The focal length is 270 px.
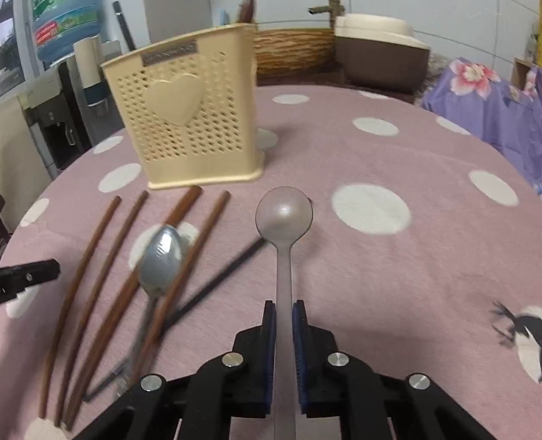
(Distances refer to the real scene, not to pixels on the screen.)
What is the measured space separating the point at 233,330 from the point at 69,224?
0.264m

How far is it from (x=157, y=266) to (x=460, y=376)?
0.712 ft

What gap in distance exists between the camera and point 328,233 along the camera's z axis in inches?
8.02

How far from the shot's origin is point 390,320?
14.2 cm

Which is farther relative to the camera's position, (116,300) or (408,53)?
(408,53)

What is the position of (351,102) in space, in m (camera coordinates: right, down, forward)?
(0.151, -0.227, 0.453)

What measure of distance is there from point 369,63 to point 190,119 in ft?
1.549

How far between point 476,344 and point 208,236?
0.216 m

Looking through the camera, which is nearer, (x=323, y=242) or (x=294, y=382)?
(x=294, y=382)

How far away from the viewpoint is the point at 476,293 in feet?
0.470

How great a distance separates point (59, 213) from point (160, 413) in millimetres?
362

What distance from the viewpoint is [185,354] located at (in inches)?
5.49

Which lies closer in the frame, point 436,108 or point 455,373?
point 455,373

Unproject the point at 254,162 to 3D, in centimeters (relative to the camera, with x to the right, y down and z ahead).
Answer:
(-1.7, -5.9, 26.4)

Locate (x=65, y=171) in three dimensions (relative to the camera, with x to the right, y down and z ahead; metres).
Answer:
(-0.404, -0.104, 0.397)

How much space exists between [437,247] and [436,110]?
46.5 centimetres

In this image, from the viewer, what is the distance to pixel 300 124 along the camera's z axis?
377 millimetres

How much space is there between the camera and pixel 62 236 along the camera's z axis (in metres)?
0.245

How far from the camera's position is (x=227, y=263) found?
0.191 m

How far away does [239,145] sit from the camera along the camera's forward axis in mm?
245

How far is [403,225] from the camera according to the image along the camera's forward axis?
0.661 feet

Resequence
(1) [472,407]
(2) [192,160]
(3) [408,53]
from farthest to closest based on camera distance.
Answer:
(3) [408,53] > (2) [192,160] > (1) [472,407]

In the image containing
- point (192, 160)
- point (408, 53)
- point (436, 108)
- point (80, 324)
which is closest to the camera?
point (80, 324)
